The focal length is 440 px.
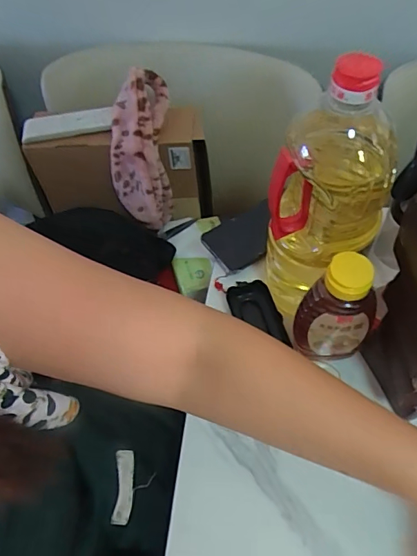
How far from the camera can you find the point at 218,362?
326 millimetres

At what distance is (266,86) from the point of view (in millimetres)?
749

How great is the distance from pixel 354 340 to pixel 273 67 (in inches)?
18.66

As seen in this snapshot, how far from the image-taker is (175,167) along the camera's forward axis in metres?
0.692

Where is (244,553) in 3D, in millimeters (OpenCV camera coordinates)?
(34, 261, 421)

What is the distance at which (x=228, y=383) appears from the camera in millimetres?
326

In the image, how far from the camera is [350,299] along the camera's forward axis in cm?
39.8

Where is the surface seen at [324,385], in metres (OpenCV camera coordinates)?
(0.085, 0.079, 0.325)

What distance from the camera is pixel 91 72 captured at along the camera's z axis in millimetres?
677

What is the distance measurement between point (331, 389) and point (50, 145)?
1.818ft

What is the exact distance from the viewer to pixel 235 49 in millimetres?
713

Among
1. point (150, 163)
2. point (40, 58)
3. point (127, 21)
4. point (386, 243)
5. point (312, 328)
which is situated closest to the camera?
point (312, 328)

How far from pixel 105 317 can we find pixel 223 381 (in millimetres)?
98

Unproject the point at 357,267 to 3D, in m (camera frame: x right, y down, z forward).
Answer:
(0.129, -0.009, 0.385)

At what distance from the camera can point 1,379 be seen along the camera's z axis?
0.954 feet

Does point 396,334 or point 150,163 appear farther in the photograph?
point 150,163

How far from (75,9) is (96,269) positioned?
78.3 centimetres

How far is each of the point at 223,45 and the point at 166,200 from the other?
0.881 feet

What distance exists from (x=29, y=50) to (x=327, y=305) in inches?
25.33

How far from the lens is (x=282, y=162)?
38.3 cm

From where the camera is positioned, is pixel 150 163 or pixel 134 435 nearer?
pixel 134 435

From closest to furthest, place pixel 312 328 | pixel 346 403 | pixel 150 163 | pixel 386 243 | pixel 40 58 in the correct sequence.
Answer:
pixel 346 403
pixel 312 328
pixel 386 243
pixel 150 163
pixel 40 58
